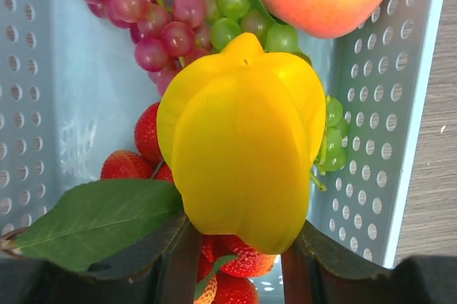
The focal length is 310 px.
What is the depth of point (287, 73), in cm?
9.3
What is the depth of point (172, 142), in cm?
10.2
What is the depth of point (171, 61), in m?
0.17
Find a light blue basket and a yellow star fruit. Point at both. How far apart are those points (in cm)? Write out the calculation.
Light blue basket: pixel (71, 92), depth ≈ 20.2 cm
Yellow star fruit: pixel (241, 116), depth ≈ 8.6 cm
Offset across the image ≈ 11.8 cm
Depth offset = 20.2 - 8.6 = 11.6 cm
Distance = √(offset across the image² + depth offset²) = √(11.8² + 11.6²) = 16.5 cm
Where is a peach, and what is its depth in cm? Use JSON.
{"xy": [322, 9], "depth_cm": 14.4}
